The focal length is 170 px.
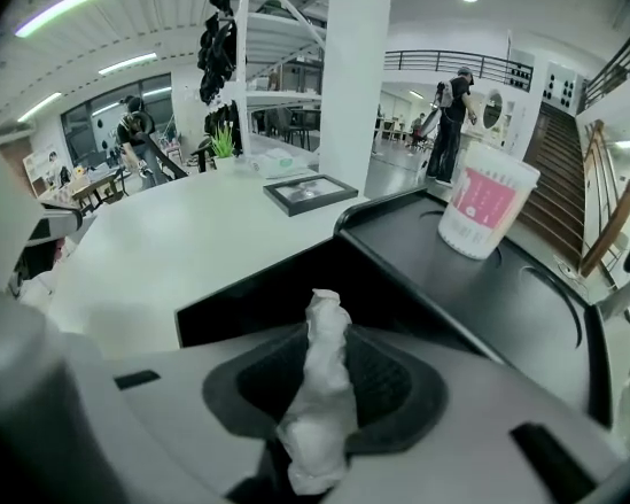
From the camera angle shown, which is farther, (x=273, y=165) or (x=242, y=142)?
(x=242, y=142)

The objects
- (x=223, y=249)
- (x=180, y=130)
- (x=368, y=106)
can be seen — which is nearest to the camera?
(x=223, y=249)

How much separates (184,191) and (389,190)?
1997 mm

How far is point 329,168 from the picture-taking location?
3.349ft

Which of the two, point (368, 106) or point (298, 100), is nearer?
point (368, 106)

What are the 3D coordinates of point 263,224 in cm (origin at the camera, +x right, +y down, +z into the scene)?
(-7.7, -4.0, 25.2)

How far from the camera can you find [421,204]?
0.159m

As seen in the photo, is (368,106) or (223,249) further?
(368,106)

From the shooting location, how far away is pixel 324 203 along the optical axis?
0.292 metres

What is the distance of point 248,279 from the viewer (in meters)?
0.103

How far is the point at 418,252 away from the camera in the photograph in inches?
4.32

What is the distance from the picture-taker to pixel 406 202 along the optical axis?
0.511ft

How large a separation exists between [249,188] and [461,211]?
14.53 inches

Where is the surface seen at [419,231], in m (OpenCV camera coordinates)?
(0.085, -0.016, 0.126)

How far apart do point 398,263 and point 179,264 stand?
0.240m

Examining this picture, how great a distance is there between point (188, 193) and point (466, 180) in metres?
0.485

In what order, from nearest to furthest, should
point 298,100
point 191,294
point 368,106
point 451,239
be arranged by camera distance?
point 451,239 → point 191,294 → point 368,106 → point 298,100

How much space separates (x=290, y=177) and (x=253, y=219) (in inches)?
7.57

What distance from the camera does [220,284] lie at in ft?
0.565

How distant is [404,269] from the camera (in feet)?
0.325

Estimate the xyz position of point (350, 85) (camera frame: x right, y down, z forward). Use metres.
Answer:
(0.171, -0.863, 0.663)

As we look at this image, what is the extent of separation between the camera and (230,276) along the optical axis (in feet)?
0.593

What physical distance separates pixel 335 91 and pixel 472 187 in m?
1.033
